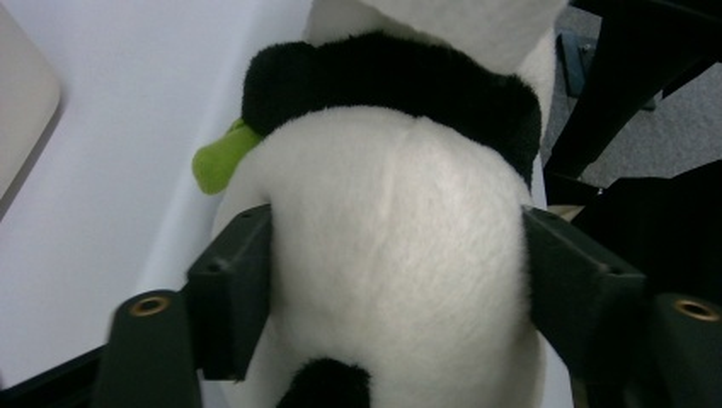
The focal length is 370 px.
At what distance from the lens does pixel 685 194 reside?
30.8 cm

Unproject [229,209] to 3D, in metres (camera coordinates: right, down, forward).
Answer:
(-0.042, 0.002, 0.118)

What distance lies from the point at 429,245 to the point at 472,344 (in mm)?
23

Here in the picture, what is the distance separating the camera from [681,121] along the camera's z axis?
4.004 feet

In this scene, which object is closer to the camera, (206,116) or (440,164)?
(440,164)

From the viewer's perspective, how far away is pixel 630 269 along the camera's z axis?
2.67 inches

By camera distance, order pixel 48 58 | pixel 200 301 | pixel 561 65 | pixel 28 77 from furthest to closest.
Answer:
pixel 561 65, pixel 48 58, pixel 28 77, pixel 200 301

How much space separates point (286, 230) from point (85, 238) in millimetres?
179

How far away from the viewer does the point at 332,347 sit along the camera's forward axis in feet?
0.259

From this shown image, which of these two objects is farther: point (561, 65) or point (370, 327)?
point (561, 65)

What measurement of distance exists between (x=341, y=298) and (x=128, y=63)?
26.8 centimetres

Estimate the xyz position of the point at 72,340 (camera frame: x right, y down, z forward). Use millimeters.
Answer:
(-144, 68, 183)

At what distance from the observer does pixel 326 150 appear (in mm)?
107

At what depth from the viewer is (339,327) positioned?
0.259 feet

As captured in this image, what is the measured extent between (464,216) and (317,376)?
47 mm

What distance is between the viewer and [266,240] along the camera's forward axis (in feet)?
0.287

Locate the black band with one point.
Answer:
(383, 80)

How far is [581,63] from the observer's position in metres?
1.273
